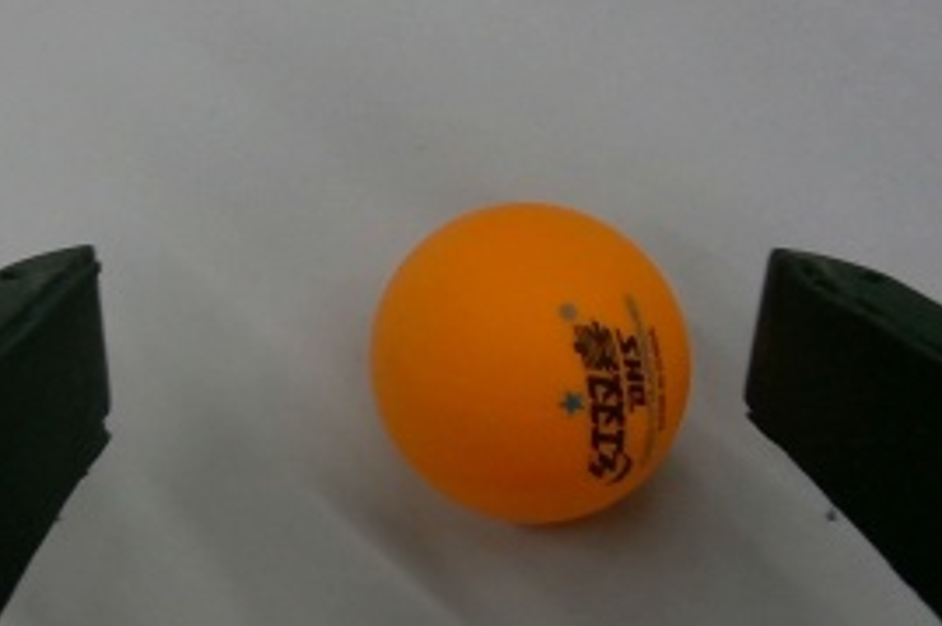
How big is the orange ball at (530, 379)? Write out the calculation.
Physical span: about 3.7 cm
Edge pixels: (530, 204), (530, 522)
Apparent span = 522 - 204 = 318 px
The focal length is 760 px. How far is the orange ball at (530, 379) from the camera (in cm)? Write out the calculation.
Depth = focal length * physical span / apparent span = 760 * 3.7 / 318 = 8.8 cm
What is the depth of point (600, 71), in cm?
14.3
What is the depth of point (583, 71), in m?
0.143
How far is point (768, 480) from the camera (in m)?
0.109
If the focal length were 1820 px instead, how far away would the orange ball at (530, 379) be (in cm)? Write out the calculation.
Depth = focal length * physical span / apparent span = 1820 * 3.7 / 318 = 21.2 cm
